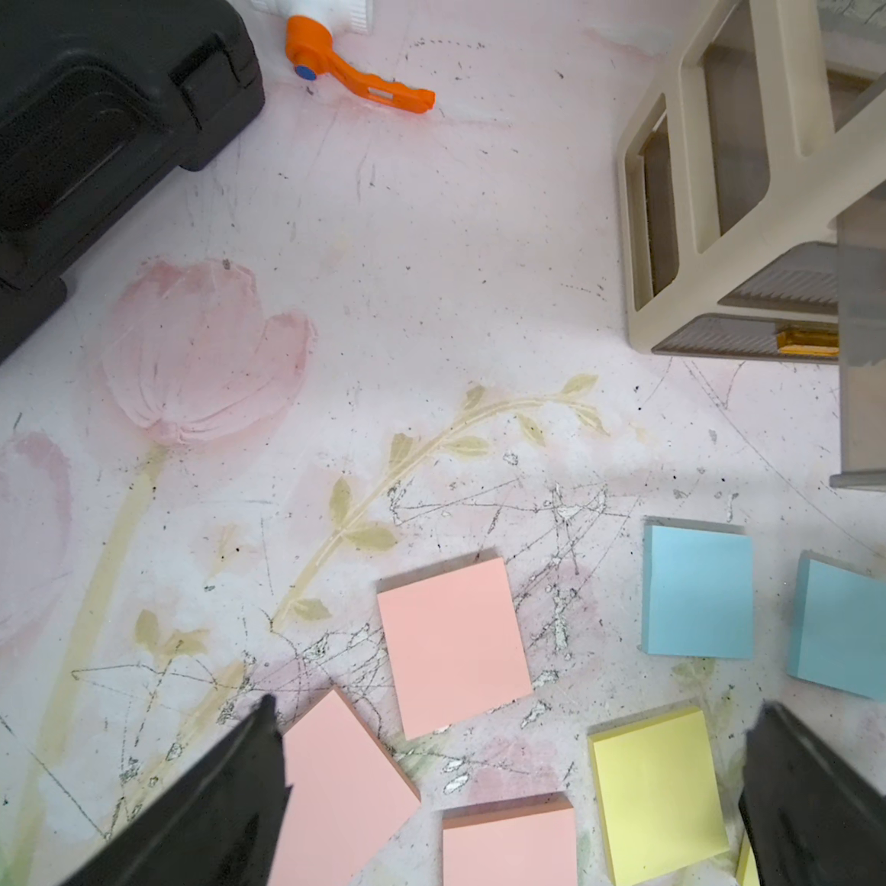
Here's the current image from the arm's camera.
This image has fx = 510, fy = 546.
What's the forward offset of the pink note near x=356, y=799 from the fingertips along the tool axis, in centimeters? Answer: 10.2
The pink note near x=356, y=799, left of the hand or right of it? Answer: left
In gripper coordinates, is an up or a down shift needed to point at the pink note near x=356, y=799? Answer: down
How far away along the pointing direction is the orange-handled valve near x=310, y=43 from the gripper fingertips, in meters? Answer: 0.329
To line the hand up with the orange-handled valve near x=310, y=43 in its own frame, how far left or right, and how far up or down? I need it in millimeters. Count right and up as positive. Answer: (-128, 153)
